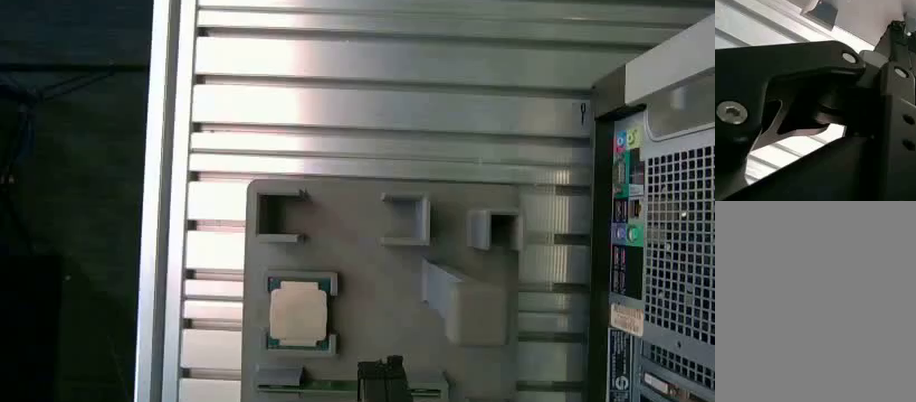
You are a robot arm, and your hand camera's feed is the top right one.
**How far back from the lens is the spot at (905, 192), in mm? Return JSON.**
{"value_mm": 69}

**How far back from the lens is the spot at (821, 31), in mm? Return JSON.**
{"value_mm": 373}

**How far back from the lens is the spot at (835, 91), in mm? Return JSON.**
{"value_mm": 112}

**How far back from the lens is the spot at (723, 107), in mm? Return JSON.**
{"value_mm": 79}

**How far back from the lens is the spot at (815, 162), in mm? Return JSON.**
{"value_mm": 78}

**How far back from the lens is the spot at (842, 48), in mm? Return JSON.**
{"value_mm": 117}

